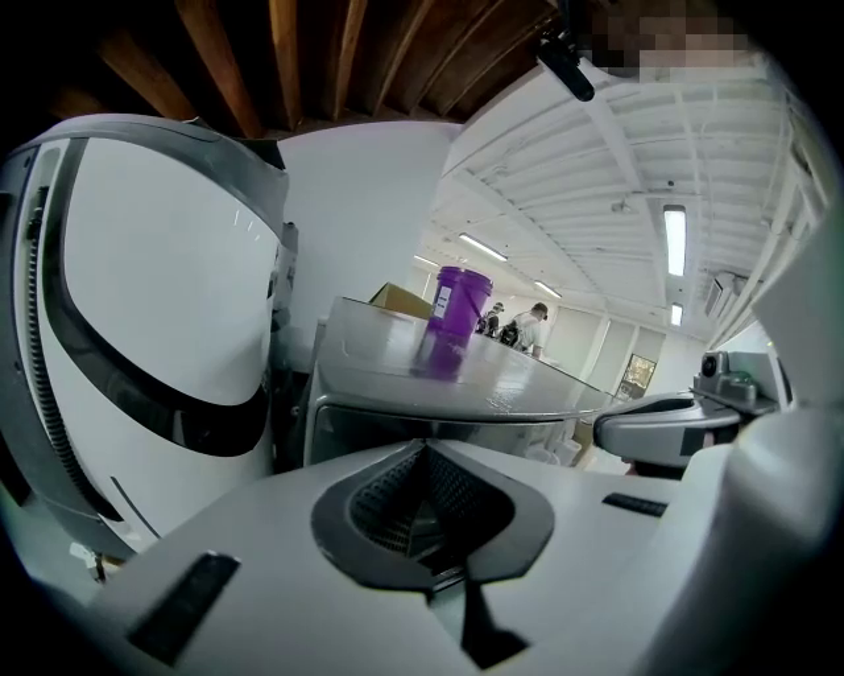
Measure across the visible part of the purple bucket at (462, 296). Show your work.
True size ≈ 13.8 cm
Opposite edges: (435, 296), (483, 306)
Size in pixels = √((483 - 435)² + (306 - 296)²) = 49 px
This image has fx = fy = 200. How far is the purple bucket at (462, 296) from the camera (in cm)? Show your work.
Distance = focal length × true size / size in pixels = 200 × 13.8 / 49 = 56.3 cm
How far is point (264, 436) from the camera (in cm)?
36.2
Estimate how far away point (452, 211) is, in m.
3.214
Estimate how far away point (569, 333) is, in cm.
492.9
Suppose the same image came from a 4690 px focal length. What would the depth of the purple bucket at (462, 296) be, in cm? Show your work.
Distance = focal length × true size / size in pixels = 4690 × 13.8 / 49 = 1320.9 cm
